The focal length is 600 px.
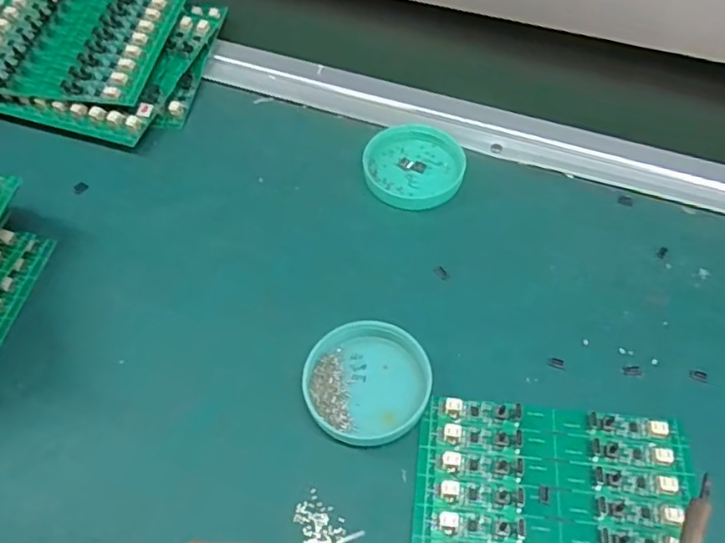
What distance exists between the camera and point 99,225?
39.0cm

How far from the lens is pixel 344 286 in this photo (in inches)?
14.14

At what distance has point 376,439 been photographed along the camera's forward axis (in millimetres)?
304

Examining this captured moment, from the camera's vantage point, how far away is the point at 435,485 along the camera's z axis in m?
0.290

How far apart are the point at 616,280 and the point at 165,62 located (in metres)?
0.351

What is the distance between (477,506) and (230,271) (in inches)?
7.57

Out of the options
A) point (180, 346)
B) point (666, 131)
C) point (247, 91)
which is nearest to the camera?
point (180, 346)

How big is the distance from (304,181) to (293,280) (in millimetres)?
78

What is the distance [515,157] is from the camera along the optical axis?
416 millimetres

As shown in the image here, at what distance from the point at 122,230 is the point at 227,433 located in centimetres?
15.5

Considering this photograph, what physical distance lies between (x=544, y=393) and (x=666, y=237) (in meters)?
0.142

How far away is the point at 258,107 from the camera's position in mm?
448

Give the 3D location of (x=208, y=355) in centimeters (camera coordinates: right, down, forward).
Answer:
(-8.3, 4.5, 33.2)

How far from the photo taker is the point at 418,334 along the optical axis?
13.43 inches

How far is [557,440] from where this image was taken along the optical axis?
0.301 m

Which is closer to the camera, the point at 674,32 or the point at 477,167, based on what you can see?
the point at 477,167

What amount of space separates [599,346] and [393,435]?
0.126 metres

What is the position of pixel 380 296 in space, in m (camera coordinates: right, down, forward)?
(0.011, 0.014, 0.355)

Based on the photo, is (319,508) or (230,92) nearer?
(319,508)

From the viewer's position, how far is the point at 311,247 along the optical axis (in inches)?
14.85

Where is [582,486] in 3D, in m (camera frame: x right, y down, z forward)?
(0.107, 0.104, 0.288)

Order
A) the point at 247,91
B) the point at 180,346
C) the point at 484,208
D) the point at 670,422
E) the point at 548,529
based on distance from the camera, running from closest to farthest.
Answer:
the point at 548,529, the point at 670,422, the point at 180,346, the point at 484,208, the point at 247,91
